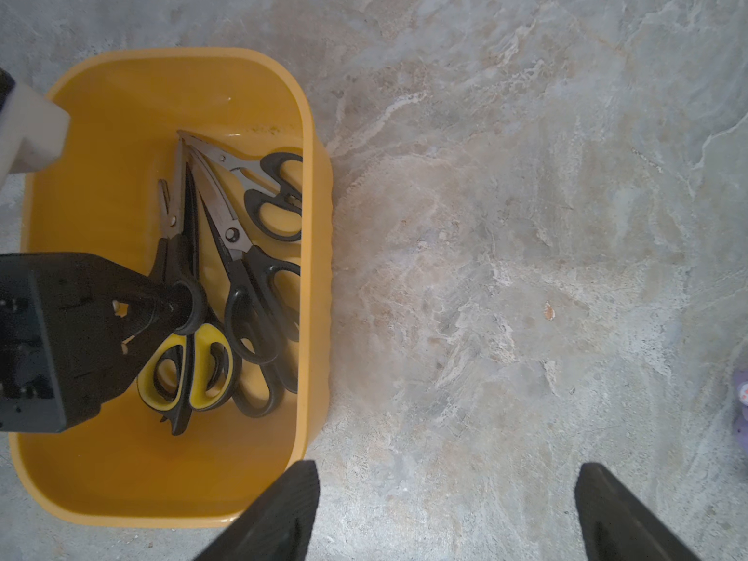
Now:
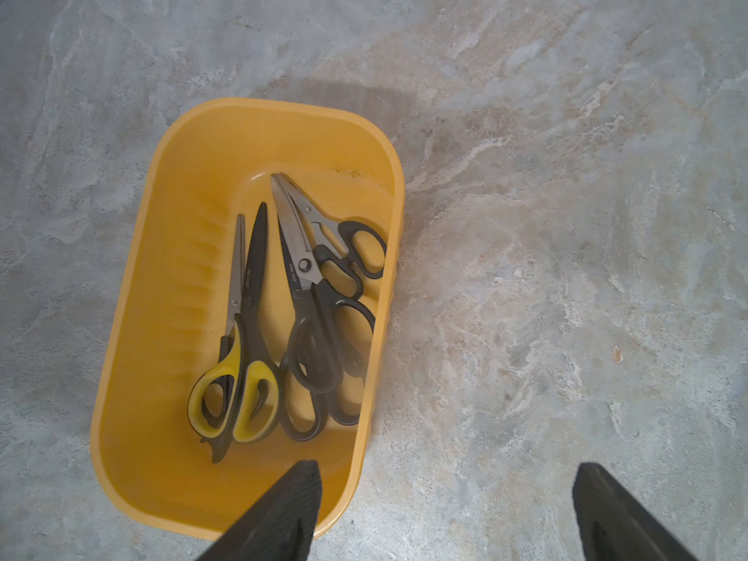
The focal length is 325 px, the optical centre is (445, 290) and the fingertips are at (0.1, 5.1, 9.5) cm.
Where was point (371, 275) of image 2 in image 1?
[291, 237]
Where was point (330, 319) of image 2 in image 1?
[266, 287]
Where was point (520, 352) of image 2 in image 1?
[449, 318]
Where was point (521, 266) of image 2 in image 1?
[445, 228]
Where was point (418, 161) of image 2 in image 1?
[330, 125]
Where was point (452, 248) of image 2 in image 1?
[372, 216]
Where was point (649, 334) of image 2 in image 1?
[581, 287]
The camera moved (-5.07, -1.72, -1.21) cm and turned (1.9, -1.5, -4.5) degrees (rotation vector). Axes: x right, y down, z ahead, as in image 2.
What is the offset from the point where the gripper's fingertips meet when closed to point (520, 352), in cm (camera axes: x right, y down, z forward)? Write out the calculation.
Same point in image 1: (449, 318)
Lens distortion: small
With the camera's turn undone = (449, 318) rotated by (-1.9, 1.5, 4.5) degrees = (455, 329)
Parallax in x = 455 - 520 = -65 px
Pixels from centre = 455 - 445 = 10 px
Depth = (focal length * move right - pixels from centre * move ahead) / parallax = (325 * (-5.07) - 10 * (-1.21)) / (-65) = (-1647.75 - (-12.1)) / (-65) = -1635.65 / (-65) = 25.2 cm
Right of the camera ≈ 5.8 cm
Down from the camera ≈ 4.5 cm
Offset = (right, down, depth) - fingertips = (5.8, 4.5, 25.2) - (0.1, 5.1, 9.5) = (5.7, -0.6, 15.7) cm
Between the fingers? no
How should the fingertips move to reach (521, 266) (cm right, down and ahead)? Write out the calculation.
Same point in image 1: (445, 228)
Lens distortion: small
With the camera's turn undone = (445, 228) rotated by (-1.9, 1.5, 4.5) degrees = (458, 240)
Parallax in x = 458 - 521 = -63 px
Pixels from centre = 458 - 445 = 13 px
Depth = (focal length * move right - pixels from centre * move ahead) / parallax = (325 * (-5.07) - 13 * (-1.21)) / (-63) = (-1647.75 - (-15.73)) / (-63) = -1632.02 / (-63) = 25.9 cm
Right of the camera = (x - centre x) * depth / focal length = (521 - 445) * 25.9 / 325 = 6.1 cm
Down from the camera = (y - centre y) * depth / focal length = (266 - 290) * 25.9 / 325 = -1.9 cm
Offset = (right, down, depth) - fingertips = (6.1, -1.9, 25.9) - (0.1, 5.1, 9.5) = (6.0, -7.0, 16.4) cm
Between the fingers? no
